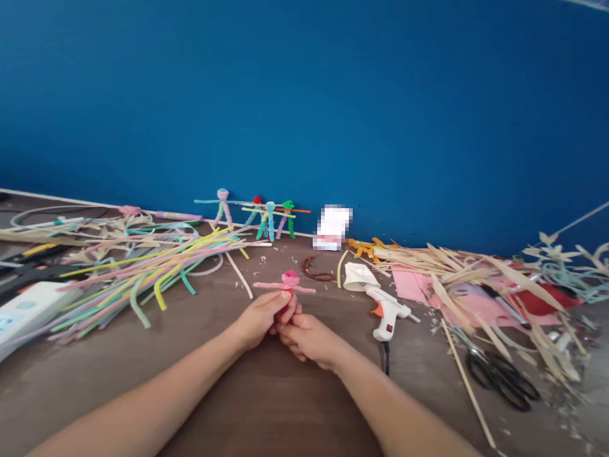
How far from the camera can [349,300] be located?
42.1cm

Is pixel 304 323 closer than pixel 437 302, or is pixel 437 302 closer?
pixel 304 323

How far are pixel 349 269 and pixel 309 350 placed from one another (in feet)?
0.777

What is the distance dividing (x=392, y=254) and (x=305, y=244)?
235 millimetres

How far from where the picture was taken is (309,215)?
532mm

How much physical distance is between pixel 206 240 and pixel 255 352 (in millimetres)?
293

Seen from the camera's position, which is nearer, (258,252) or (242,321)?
(242,321)

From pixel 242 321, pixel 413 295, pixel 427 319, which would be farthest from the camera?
pixel 413 295

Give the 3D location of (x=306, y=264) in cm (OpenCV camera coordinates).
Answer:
(0.6, 11.3, 48.4)

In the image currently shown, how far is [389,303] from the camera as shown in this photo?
1.320ft

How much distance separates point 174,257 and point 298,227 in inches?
11.20

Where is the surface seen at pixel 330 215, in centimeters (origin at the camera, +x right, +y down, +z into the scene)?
(6.1, -4.1, 47.4)

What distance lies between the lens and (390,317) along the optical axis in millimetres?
380

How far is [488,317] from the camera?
0.427 metres

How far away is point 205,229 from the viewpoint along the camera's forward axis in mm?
539

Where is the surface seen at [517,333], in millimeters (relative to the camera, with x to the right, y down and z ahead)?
(426, 279, 407)

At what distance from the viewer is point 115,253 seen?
16.30 inches

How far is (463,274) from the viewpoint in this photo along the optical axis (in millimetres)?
504

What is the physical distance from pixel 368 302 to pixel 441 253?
0.307m

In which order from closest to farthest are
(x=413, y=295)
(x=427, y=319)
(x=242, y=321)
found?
(x=242, y=321) → (x=427, y=319) → (x=413, y=295)

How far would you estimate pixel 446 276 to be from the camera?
501mm

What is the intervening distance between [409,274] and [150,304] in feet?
1.796
